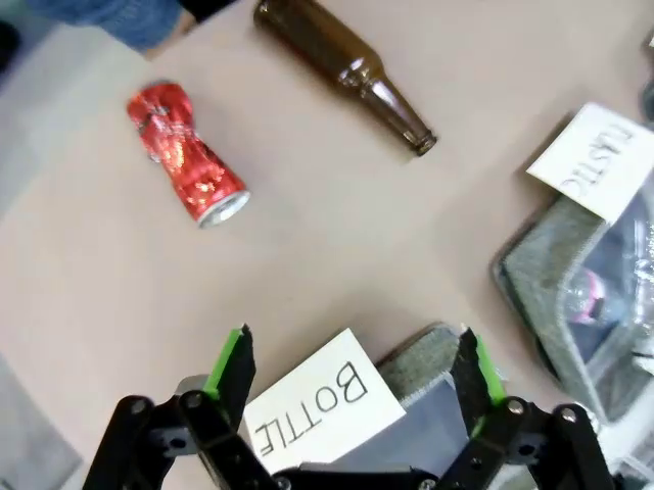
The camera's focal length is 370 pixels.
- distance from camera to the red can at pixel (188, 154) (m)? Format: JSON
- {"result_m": 0.270}
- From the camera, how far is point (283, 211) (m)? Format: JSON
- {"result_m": 0.322}
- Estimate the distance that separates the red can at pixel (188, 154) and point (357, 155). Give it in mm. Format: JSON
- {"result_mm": 145}
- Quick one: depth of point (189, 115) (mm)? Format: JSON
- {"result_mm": 287}
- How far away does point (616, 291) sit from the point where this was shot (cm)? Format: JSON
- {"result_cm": 34.6}
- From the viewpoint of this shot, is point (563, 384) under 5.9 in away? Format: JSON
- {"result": false}
